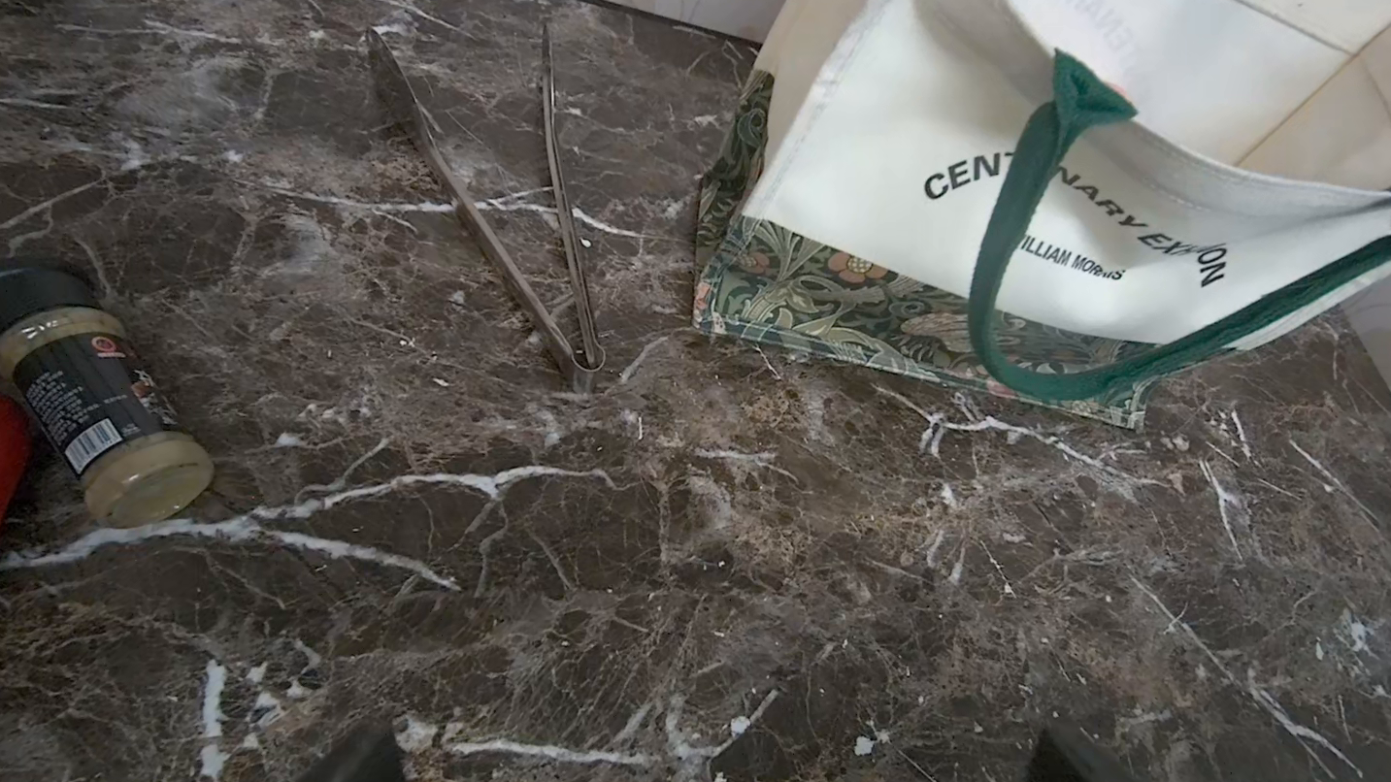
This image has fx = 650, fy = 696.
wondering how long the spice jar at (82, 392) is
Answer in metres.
0.113 meters

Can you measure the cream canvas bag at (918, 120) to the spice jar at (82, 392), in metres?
0.348 meters

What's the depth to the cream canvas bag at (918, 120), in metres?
0.284 meters

